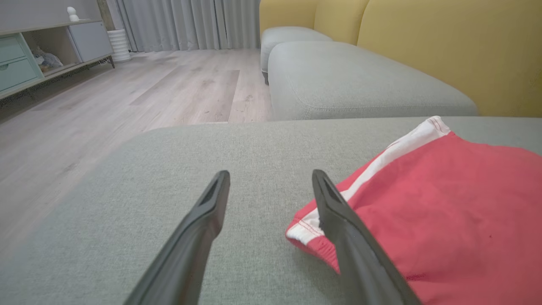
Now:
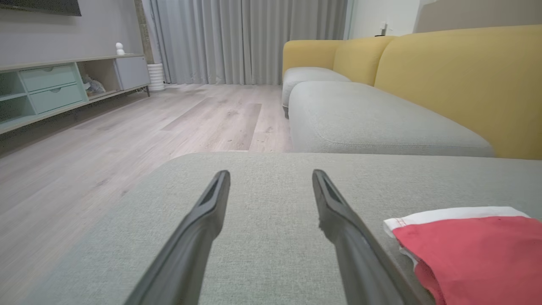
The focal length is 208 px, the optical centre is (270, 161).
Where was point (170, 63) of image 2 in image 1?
[134, 28]
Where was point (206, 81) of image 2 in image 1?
[177, 47]
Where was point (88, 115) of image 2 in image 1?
[46, 93]
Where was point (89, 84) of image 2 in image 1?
[43, 58]
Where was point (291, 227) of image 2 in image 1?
[266, 209]
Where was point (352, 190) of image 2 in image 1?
[335, 161]
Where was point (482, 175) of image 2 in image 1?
[471, 136]
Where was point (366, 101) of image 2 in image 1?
[349, 62]
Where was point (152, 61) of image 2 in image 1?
[113, 26]
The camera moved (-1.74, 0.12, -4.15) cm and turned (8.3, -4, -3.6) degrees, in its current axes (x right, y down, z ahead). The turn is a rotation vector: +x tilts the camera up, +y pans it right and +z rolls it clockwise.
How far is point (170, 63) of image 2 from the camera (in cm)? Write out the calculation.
Same point in image 1: (134, 28)
Lens distortion: too large to triangulate
Depth ≈ 340.5 cm
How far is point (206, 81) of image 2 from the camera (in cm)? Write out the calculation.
Same point in image 1: (177, 47)
Lens distortion: small
With the camera's turn undone = (177, 47) rotated by (-8.3, 4, 3.6) degrees = (205, 81)
Disparity in x = 205 - 206 = -1 px, too small to triangulate
Depth ≈ 353.3 cm
